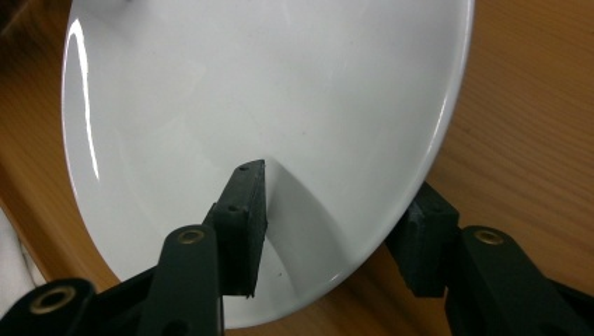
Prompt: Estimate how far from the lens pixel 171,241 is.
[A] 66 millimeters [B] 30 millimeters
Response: A

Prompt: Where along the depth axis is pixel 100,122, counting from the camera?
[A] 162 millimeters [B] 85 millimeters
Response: A

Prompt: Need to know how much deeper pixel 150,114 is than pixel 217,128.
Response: 28 millimeters

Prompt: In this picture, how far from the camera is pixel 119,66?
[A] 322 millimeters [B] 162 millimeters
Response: B

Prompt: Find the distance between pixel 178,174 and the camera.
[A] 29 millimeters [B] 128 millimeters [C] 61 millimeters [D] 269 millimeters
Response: B

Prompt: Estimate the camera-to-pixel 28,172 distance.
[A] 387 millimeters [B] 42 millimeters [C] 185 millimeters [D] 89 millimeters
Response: C

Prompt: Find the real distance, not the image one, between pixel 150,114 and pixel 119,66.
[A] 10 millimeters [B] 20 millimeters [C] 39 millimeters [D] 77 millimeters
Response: C

